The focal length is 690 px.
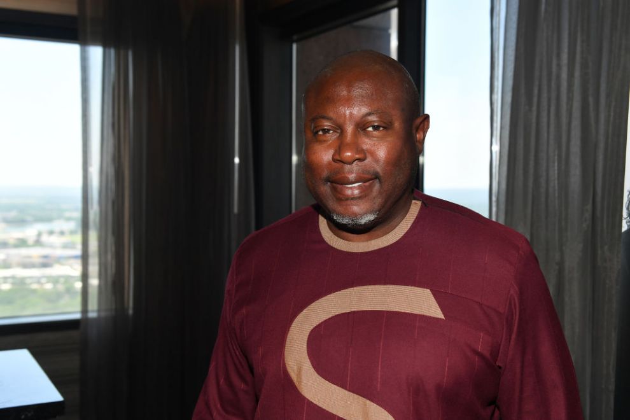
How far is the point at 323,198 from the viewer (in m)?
1.04

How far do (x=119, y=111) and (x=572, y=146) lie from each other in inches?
85.3

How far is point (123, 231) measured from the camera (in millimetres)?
3217

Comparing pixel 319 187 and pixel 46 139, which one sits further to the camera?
pixel 46 139

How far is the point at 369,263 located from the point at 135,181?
2.41 m

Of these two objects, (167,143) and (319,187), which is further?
(167,143)

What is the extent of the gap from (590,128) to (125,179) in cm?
223

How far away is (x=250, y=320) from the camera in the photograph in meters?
1.14

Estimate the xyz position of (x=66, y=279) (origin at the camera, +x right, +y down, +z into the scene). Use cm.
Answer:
(-125, 35, 347)

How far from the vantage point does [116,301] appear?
3215mm

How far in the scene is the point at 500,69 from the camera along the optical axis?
6.21 feet

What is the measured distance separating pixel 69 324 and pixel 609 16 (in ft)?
9.15

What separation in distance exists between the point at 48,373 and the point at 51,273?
0.49 metres

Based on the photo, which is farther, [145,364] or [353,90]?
[145,364]

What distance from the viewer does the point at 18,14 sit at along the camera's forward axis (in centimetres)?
325

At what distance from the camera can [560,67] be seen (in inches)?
68.1

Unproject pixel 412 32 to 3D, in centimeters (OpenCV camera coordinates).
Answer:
(35, -63, 245)

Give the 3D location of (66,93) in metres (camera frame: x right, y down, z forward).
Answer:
(-1.24, -0.58, 3.43)

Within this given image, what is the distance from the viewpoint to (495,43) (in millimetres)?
1898

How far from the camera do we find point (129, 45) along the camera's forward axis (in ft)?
10.5

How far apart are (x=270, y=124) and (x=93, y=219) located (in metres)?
1.00
